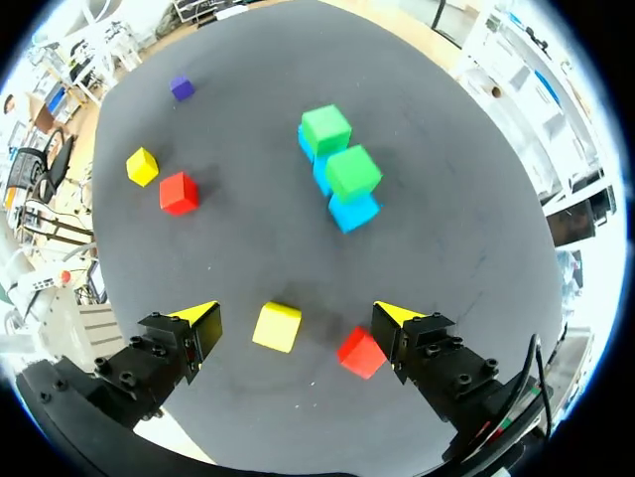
lens-to-pixel column 191, row 174 distance ... 20.5 centimetres
real distance pixel column 374, row 252 to pixel column 340, row 319 ... 6.7 centimetres
3D distance between pixel column 191, row 174 and pixel column 246, row 261 ... 11.9 centimetres
depth at pixel column 295, row 247 ... 18.6 centimetres
